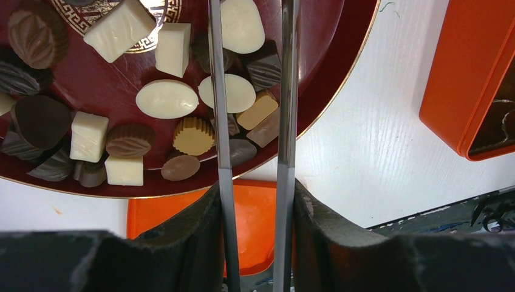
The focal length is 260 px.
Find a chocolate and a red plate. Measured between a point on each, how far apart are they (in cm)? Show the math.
Chocolate: at (131, 138), depth ≈ 19.4 cm
Red plate: at (97, 86), depth ≈ 17.8 cm
Gap in the image plane ≈ 3.8 cm
Depth gap = 19.4 − 17.8 = 1.6 cm
Distance = √(gap in the image plane² + depth gap²) = √(3.8² + 1.6²) = 4.1 cm
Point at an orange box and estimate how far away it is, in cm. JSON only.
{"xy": [474, 53], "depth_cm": 18.1}
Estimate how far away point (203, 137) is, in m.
0.199
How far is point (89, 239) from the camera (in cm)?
3.4
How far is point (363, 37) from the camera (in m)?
0.167
